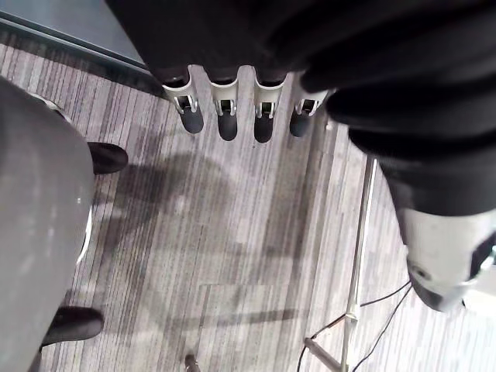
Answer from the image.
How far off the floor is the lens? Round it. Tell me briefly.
The lens's height over the floor is 25 inches.

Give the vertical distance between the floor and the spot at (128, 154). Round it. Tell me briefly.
Measured up from the floor, the spot at (128, 154) is at 0 inches.

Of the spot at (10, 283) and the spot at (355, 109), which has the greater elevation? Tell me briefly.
The one that's higher is the spot at (355, 109).

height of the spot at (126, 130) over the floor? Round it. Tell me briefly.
Relative to the floor, the height of the spot at (126, 130) is 0 inches.

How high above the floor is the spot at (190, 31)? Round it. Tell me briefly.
Relative to the floor, the height of the spot at (190, 31) is 22 inches.

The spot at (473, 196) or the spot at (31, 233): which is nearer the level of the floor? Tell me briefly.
Of the spot at (473, 196) and the spot at (31, 233), the spot at (31, 233) is lower.

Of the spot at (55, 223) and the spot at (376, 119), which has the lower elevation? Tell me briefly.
Of the spot at (55, 223) and the spot at (376, 119), the spot at (55, 223) is lower.

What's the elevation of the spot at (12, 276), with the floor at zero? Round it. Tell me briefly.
The spot at (12, 276) is 18 inches above the floor.

